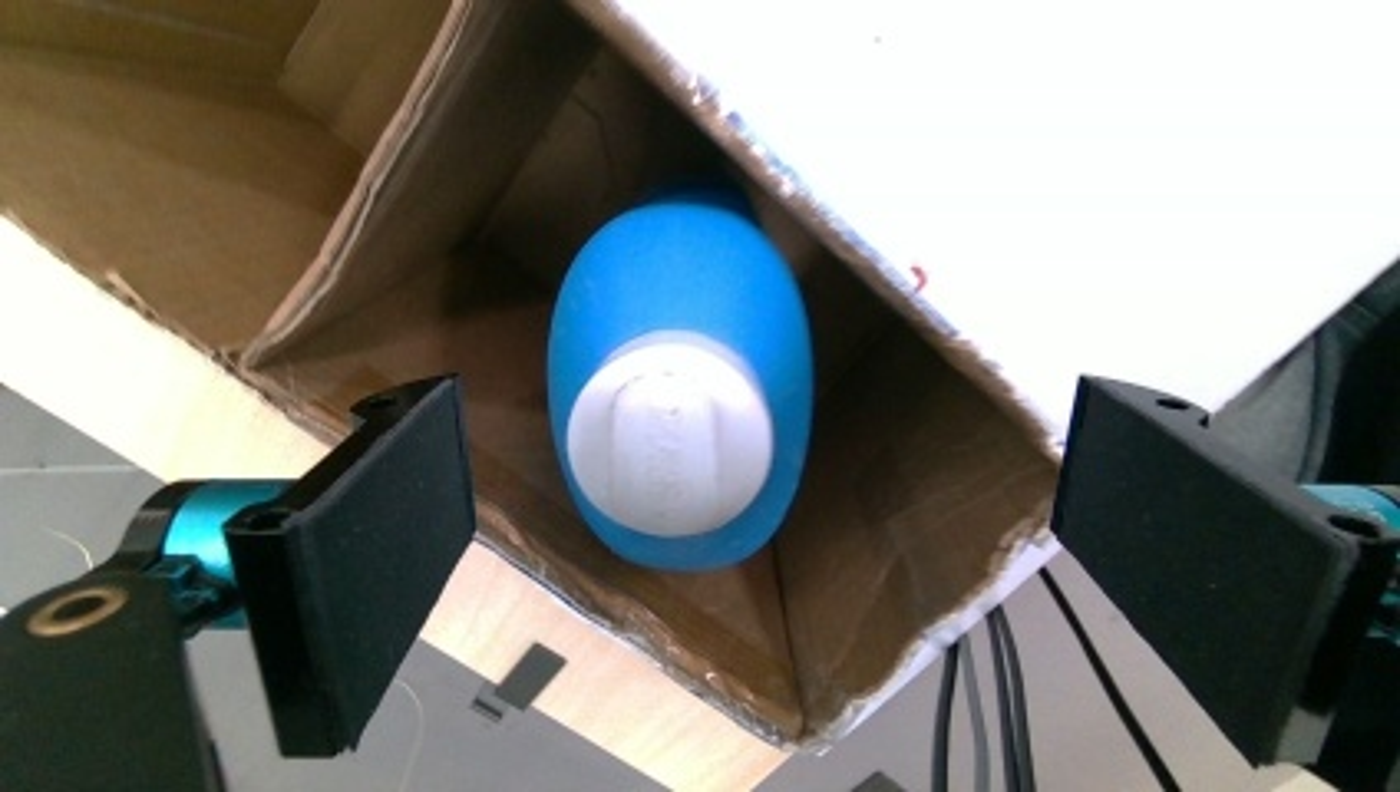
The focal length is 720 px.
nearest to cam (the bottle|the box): the bottle
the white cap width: 33 mm
